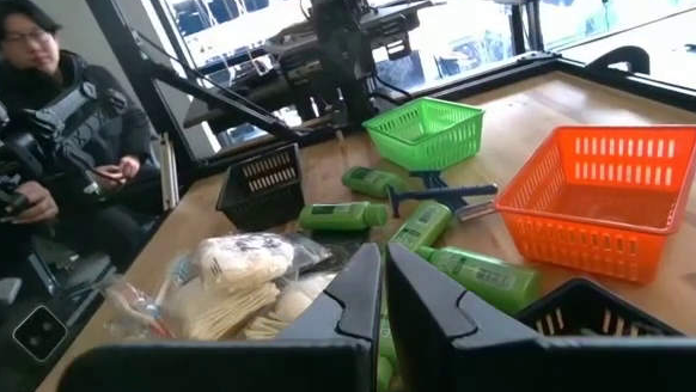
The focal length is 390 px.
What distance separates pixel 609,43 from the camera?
3.208 metres.
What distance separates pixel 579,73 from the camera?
0.626 metres.
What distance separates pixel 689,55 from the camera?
2.726 metres.
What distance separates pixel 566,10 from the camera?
3.222 metres.
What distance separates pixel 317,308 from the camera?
0.067 metres.
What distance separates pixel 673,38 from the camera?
3.062 metres.
